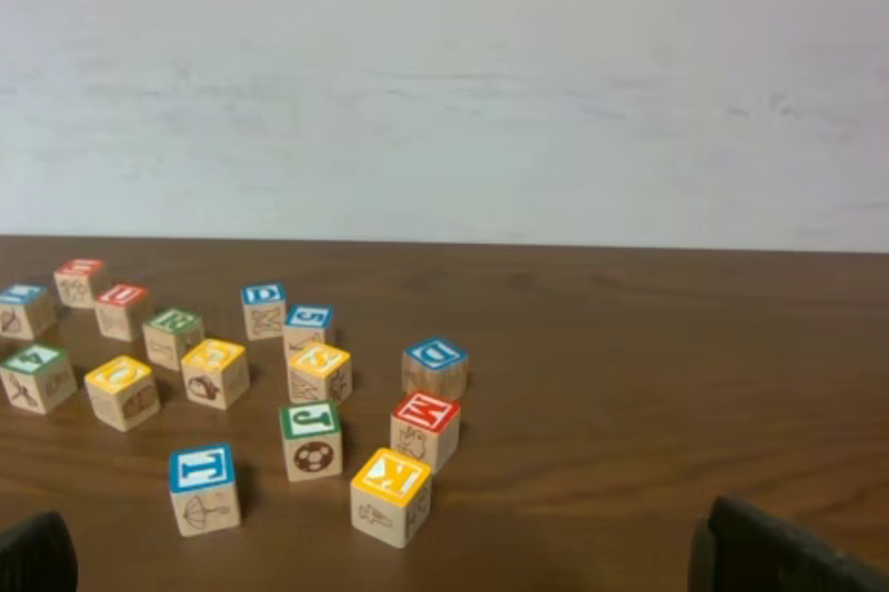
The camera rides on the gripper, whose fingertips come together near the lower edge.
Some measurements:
**would 10 cm of forward travel leave the gripper short of the blue-lettered cube located at x=434, y=360
True or false?**
true

**Where does the blue-lettered cube located at x=434, y=360 sit laterally compared with the fingertips in cm?**
3.4 cm to the right to line up with the blue-lettered cube located at x=434, y=360.

**I need the distance between the fingertips and the yellow block located at x=393, y=476. (Unit: cm)**
It measures 20.5 cm.

